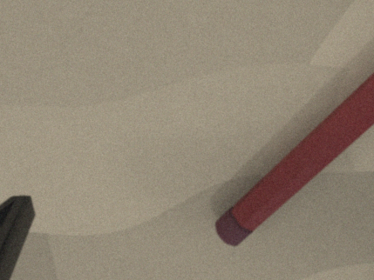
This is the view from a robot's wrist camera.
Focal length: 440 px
Operator: Find the distance between the pencil @ (335, 134) and the spot at pixel (313, 275). Measure in cm. A rough figure will do. Write numbers in words.
Robot: eight centimetres
Operator: In terms of distance from the camera, does the spot at pixel (299, 67) exceed the spot at pixel (144, 230)? Yes or no?
Robot: no
Operator: Tell me the distance from the viewpoint to the pencil @ (335, 134). Measure in cm. A rough figure will do. Write numbers in words.
Robot: eleven centimetres
Operator: What depth would a depth sensor at the camera report for the spot at pixel (9, 56)? Measure in cm. A rough figure will do. Write numbers in words.
Robot: ten centimetres
Operator: Of the spot at pixel (306, 1) and the spot at pixel (313, 275), which sits deeper in the scene?
Robot: the spot at pixel (313, 275)
Operator: is the spot at pixel (70, 25) closer than 7 centimetres to the camera
Yes or no?
Robot: no
Operator: Where along the depth axis is the spot at pixel (191, 186), counting from the camera? Measure in cm. A rough figure will do. Write numbers in words.
Robot: thirteen centimetres
Operator: What is the true 3D distance from the spot at pixel (299, 67) to the spot at pixel (70, 25)? Measure in cm. A rough figure will do. Write numbers in words.
Robot: six centimetres
